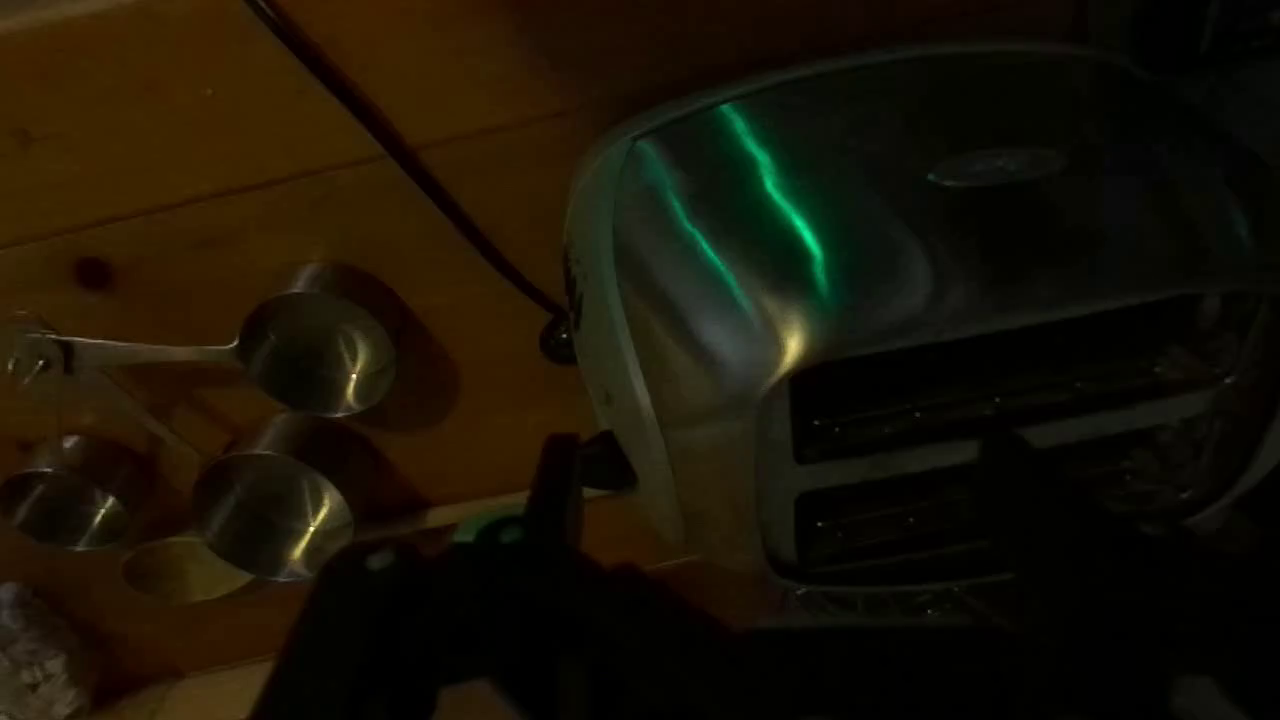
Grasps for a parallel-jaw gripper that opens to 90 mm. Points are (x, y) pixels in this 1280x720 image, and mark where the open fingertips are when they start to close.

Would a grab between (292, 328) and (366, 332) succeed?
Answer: No

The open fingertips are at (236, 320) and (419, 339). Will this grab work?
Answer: Yes

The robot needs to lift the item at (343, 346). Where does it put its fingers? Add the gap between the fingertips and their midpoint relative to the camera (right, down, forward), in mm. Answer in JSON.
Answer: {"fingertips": [[237, 292], [414, 368]], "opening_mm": 90, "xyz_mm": [-158, -16, 370]}

